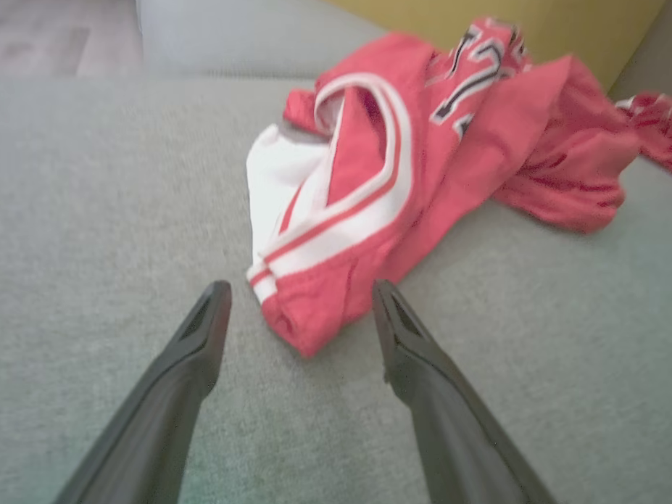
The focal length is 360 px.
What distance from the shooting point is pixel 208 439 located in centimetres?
10.1

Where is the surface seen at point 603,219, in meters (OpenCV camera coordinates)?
(0.156, -0.019, 0.219)

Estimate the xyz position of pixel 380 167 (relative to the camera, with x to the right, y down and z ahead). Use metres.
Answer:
(0.019, -0.037, 0.160)

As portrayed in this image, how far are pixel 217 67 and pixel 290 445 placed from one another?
1.708 ft

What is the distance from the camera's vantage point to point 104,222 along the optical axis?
0.147m

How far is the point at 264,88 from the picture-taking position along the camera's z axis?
0.299m

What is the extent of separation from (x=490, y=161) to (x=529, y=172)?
0.054 metres

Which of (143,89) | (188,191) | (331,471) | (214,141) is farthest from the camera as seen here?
(143,89)

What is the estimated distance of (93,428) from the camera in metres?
0.094

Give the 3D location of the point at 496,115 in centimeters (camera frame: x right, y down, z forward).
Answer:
(8.5, -7.3, 20.0)

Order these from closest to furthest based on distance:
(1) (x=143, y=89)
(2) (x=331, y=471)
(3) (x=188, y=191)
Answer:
(2) (x=331, y=471), (3) (x=188, y=191), (1) (x=143, y=89)

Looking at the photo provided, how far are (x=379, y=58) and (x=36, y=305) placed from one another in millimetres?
213

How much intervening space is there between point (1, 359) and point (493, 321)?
0.187 metres

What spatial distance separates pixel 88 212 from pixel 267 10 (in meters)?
0.646

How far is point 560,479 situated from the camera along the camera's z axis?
123 mm

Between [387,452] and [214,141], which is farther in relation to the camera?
[214,141]

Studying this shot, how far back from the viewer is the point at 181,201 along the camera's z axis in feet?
0.549

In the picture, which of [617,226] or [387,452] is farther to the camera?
[617,226]

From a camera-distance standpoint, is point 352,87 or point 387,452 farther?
point 352,87

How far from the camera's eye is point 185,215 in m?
0.161

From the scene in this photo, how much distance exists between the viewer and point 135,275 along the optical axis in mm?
132

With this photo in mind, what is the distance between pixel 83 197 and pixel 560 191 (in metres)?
0.263

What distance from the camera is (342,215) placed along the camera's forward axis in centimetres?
13.9
